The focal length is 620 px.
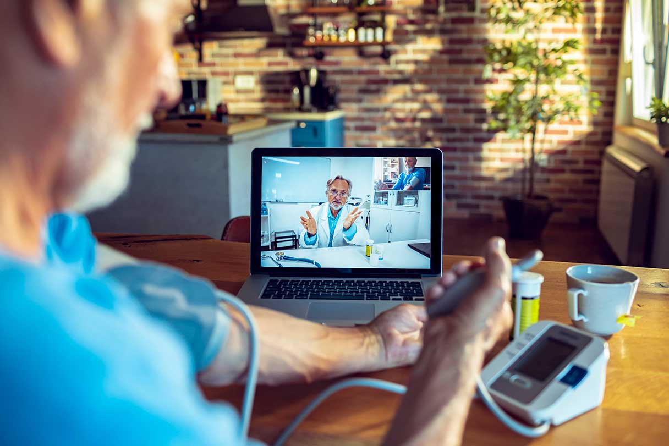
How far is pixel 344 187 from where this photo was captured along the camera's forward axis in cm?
127

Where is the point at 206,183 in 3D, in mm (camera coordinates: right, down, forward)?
(-702, -217, 3375)

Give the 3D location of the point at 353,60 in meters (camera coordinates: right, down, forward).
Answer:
(0.16, -1.38, 5.22)

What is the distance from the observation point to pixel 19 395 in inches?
13.5

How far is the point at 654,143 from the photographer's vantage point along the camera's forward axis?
3.52 metres

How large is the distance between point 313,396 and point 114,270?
305 mm

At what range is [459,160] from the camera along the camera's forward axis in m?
5.12

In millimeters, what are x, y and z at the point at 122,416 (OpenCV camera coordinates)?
(-120, 110, 349)

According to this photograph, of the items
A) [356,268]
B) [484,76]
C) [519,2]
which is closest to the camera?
[356,268]

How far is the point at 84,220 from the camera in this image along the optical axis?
2.56ft

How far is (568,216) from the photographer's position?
5.03m

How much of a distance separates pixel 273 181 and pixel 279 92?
14.2 ft

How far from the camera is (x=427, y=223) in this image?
49.8 inches

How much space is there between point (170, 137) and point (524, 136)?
277 centimetres

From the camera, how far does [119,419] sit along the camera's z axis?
1.14ft

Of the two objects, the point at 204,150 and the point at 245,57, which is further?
the point at 245,57

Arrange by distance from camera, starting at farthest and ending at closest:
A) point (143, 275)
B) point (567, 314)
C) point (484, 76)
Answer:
1. point (484, 76)
2. point (567, 314)
3. point (143, 275)

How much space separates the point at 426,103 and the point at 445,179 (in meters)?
0.66

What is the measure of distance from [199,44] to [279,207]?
182 inches

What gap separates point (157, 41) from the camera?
0.40 metres

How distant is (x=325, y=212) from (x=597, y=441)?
700 mm

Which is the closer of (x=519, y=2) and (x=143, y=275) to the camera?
(x=143, y=275)

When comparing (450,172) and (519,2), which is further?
(450,172)
